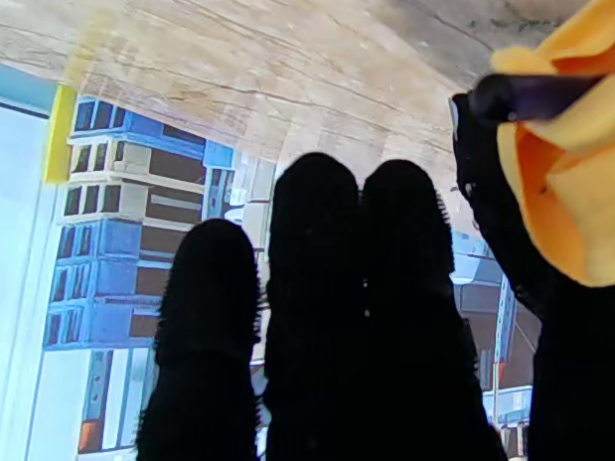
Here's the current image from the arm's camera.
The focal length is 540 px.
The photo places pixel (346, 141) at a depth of 14.0 inches.
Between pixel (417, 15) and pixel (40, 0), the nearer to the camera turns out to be pixel (417, 15).
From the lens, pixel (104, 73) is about 13.5 inches away.
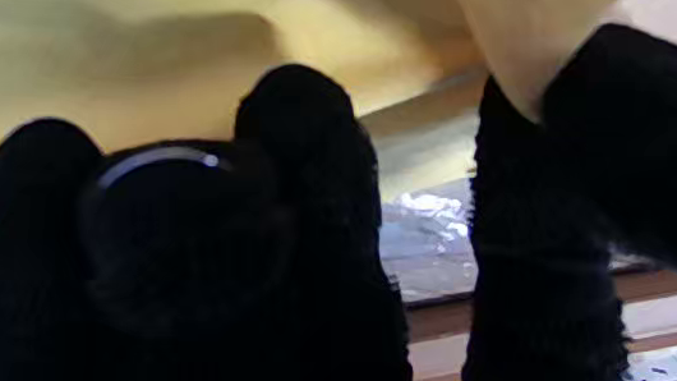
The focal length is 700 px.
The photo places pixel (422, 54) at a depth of 4.1 inches.
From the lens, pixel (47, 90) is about 3.9 inches away.
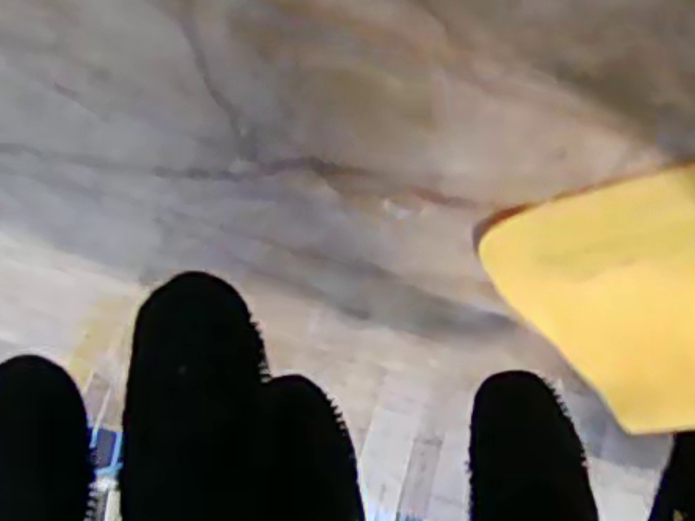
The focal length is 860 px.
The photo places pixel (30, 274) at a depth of 7.4 inches.
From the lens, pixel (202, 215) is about 5.5 inches away.
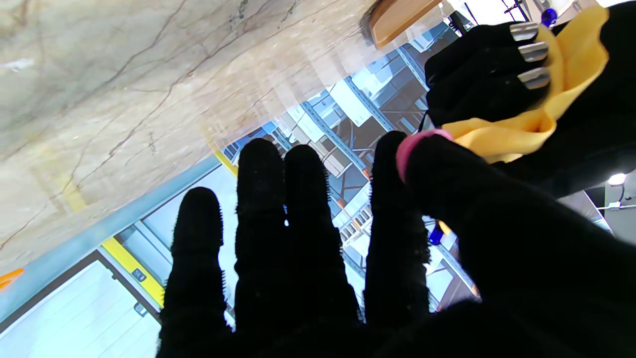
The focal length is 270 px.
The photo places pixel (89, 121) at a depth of 6.9 inches.
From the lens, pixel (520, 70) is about 5.2 inches away.
